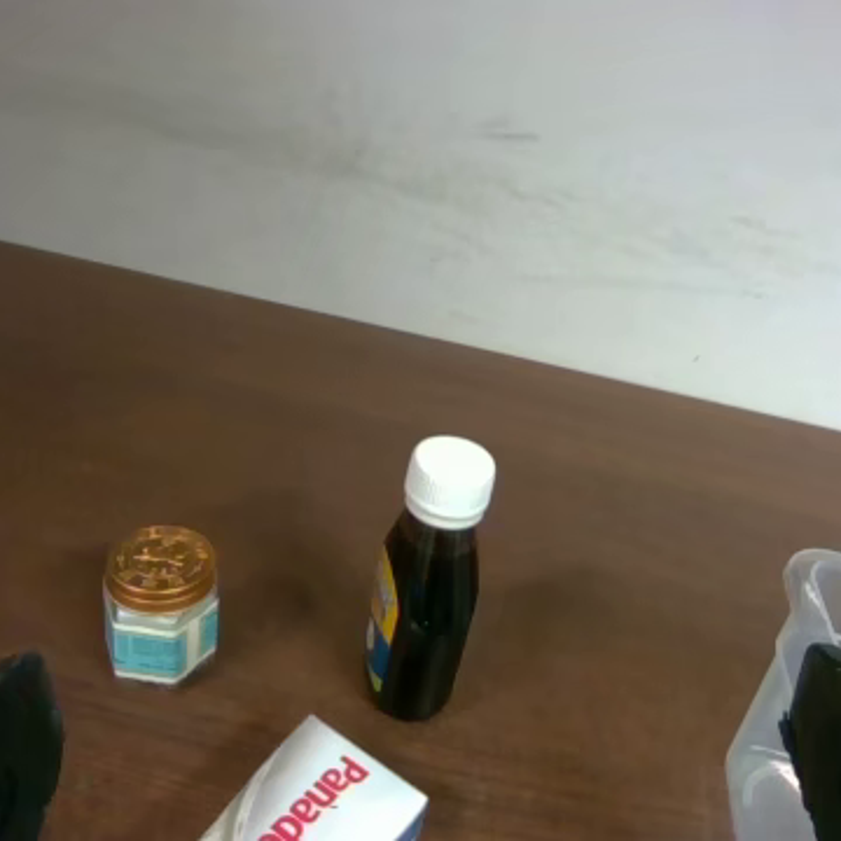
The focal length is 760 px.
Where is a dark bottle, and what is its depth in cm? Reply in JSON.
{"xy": [435, 582], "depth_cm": 26.7}
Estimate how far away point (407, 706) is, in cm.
29.4
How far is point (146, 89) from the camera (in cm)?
58.6
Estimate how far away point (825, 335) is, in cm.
59.2
